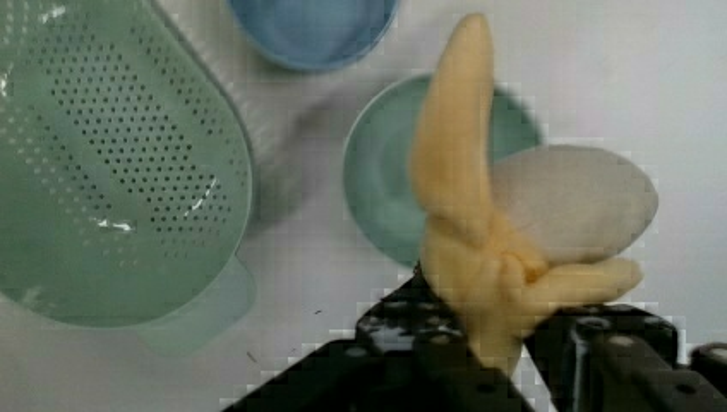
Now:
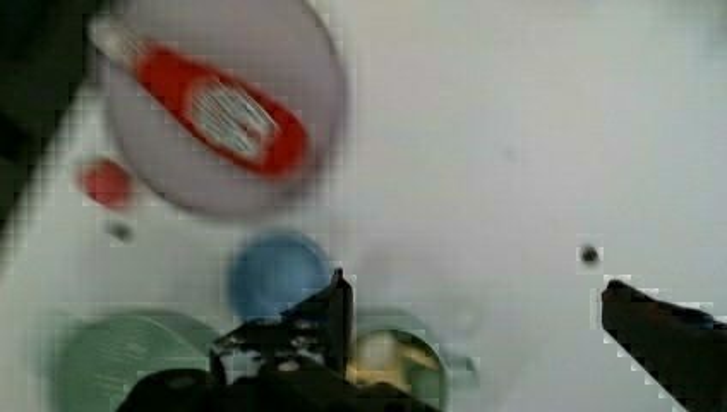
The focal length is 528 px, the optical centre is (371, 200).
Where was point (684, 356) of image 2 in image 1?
on the gripper
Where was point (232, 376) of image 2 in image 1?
on the gripper
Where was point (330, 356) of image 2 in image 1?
on the gripper
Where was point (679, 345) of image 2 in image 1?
on the gripper
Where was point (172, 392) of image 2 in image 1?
on the gripper
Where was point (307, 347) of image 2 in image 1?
on the gripper
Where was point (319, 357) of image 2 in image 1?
on the gripper
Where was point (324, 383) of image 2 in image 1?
on the gripper
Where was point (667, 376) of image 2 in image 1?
on the gripper
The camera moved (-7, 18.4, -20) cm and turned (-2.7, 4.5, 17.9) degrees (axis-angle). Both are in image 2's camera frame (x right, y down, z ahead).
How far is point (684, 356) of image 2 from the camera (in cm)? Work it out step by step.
In image 1: it moves with the camera, so can't triangulate
Estimated depth ≈ 12.8 cm
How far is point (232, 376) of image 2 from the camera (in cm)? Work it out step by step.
In image 1: it moves with the camera, so can't triangulate
Estimated depth ≈ 10.6 cm
